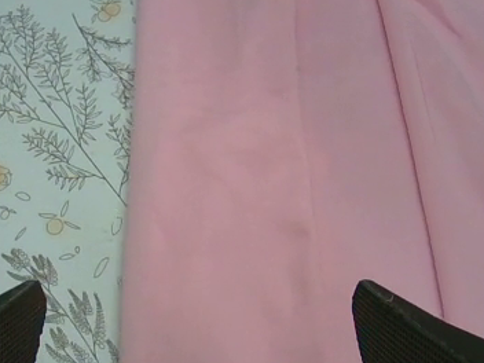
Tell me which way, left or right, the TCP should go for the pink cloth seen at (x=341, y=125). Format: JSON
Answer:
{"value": "right"}
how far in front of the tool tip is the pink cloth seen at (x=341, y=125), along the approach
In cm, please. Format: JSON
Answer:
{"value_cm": 17.5}
